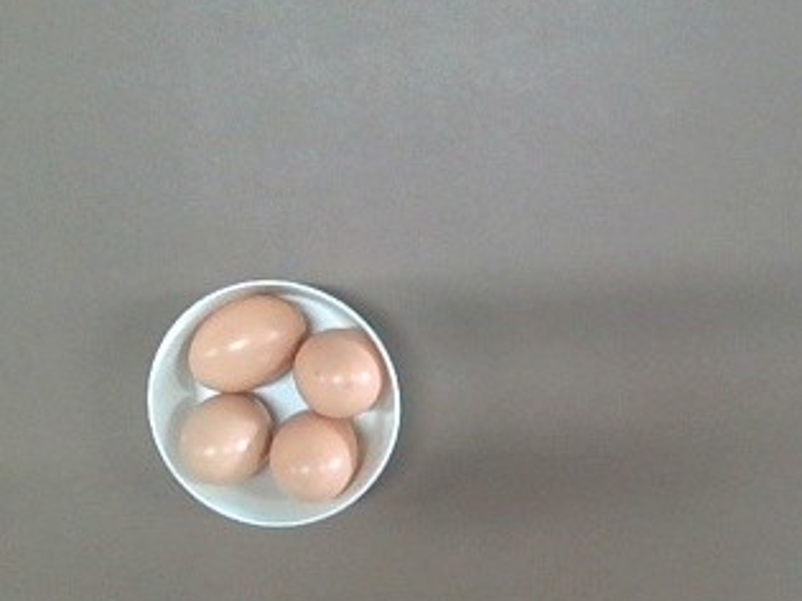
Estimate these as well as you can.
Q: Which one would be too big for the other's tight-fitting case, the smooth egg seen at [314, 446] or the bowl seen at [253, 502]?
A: the bowl
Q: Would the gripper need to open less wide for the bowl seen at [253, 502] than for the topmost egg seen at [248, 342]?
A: no
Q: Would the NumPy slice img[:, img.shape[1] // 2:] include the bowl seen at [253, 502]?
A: no
